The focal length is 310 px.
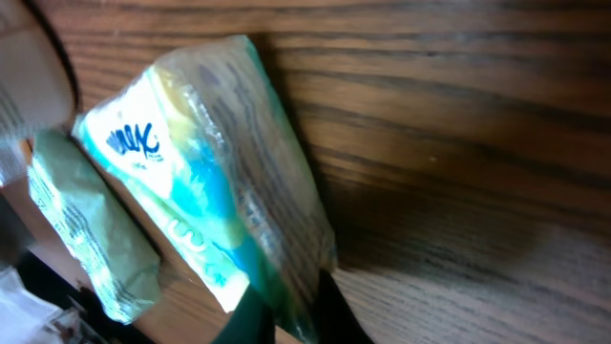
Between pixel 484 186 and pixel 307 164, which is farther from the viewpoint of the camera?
pixel 307 164

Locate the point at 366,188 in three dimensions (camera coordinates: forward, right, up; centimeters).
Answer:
(7.8, 1.6, -0.5)

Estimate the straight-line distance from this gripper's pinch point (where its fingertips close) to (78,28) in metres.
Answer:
0.120

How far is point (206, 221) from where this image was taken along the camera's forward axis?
0.221ft

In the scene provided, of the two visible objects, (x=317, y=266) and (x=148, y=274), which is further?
(x=148, y=274)

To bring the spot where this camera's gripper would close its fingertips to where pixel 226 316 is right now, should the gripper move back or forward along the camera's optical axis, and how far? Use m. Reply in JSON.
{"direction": "forward", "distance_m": 0.087}

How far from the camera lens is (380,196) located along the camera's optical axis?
7.7cm

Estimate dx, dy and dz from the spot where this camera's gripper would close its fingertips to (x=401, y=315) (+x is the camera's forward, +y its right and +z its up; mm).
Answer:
(1, 31, -10)

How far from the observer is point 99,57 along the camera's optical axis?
0.114m

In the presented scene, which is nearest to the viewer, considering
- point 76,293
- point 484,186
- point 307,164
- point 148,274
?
point 484,186

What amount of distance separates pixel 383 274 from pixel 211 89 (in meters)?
0.069

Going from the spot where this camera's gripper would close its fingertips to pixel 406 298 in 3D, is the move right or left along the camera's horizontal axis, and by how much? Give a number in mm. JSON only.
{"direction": "right", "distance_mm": 31}

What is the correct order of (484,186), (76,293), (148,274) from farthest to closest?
(76,293) → (148,274) → (484,186)

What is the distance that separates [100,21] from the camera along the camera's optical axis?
0.102 metres

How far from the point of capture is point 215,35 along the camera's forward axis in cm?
7.9

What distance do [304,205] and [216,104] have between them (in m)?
0.034

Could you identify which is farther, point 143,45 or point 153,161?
point 143,45

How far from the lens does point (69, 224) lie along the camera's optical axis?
0.542ft

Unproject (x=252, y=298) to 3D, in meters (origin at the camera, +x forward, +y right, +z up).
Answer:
(0.073, -0.012, -0.030)

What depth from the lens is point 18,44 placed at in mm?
111

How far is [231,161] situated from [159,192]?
0.069ft

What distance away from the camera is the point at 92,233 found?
0.537ft

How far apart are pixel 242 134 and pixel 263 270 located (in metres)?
0.031

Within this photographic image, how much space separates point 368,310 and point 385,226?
0.039 m

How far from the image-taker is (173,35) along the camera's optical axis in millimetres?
87

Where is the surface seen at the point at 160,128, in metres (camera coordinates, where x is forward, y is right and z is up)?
(0.065, -0.030, 0.009)

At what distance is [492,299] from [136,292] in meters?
0.173
